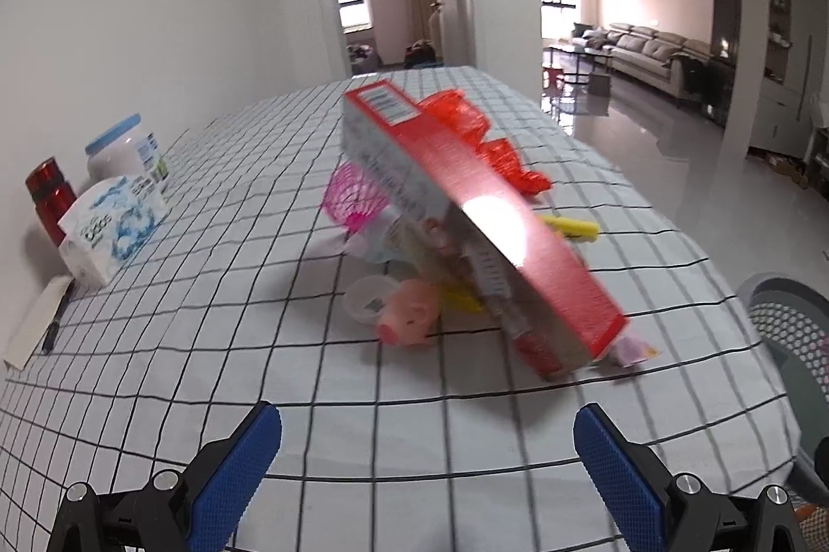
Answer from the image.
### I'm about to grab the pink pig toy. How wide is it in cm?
~3 centimetres.

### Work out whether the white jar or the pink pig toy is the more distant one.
The white jar.

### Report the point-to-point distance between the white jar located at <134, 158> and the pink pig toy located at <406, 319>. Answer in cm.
~57 centimetres.

